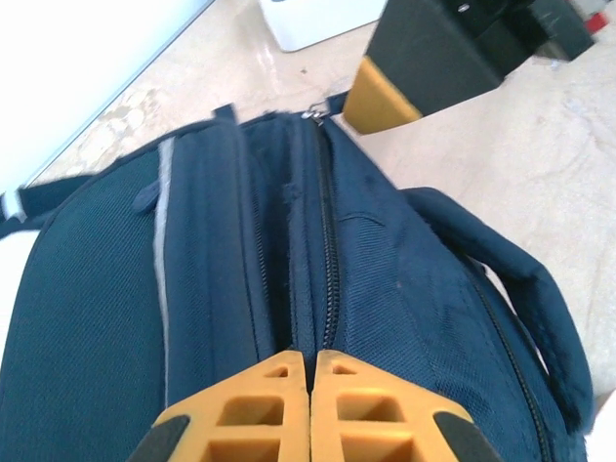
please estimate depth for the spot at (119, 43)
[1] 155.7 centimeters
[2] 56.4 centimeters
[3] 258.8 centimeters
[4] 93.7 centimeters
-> 2
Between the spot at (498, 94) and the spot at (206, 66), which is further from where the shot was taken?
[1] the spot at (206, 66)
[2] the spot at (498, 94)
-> 1
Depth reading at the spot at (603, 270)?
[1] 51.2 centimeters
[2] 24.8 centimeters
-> 2
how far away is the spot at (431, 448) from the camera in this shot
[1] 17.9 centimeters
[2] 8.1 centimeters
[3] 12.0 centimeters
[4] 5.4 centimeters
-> 4
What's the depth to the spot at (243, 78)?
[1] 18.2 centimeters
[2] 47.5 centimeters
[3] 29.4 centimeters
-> 2
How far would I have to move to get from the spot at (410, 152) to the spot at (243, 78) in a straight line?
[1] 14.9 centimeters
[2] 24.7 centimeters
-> 2
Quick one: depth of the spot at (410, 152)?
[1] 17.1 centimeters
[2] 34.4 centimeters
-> 2
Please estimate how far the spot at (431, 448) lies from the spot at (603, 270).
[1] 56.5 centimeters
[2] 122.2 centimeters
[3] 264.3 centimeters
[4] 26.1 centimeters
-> 4
